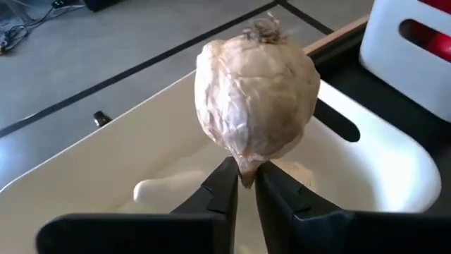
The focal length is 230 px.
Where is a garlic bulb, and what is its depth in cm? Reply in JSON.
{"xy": [257, 84], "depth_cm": 7.4}
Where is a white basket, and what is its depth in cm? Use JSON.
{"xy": [412, 70], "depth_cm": 19.8}
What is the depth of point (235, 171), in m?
0.086
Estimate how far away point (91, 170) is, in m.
0.145
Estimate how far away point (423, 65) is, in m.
0.188
